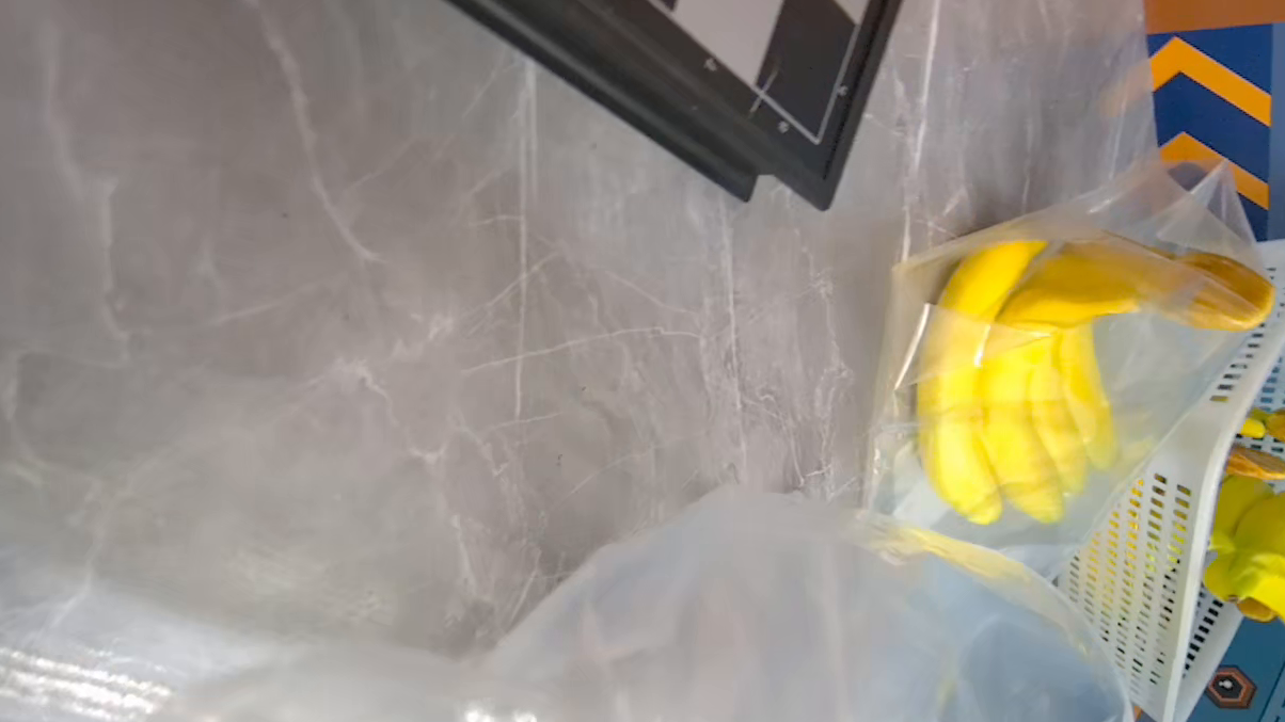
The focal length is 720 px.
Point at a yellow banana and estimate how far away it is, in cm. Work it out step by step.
Location: (989, 270)
Opposite edges: (949, 504), (991, 246)
Apparent size = √((991 - 949)² + (504 - 246)²) = 261 px
Real size ≈ 13.3 cm
Distance = focal length × real size / apparent size = 720 × 13.3 / 261 = 36.7 cm
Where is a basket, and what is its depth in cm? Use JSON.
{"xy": [1168, 626], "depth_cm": 51.6}
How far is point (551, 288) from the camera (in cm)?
22.7
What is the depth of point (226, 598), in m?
0.19
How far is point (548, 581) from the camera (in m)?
0.26
